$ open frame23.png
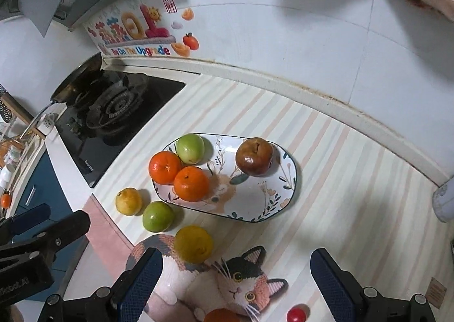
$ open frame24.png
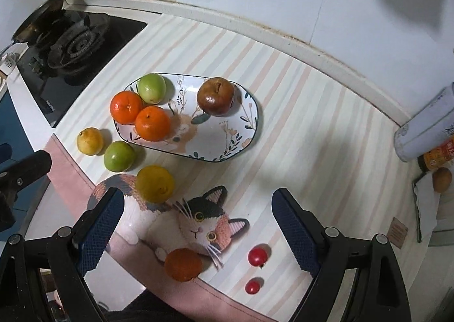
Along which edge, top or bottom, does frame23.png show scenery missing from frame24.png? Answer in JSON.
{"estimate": "top"}
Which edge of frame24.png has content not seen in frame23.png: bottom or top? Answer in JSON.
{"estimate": "bottom"}
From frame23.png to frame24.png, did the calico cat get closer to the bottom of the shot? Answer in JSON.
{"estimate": "no"}
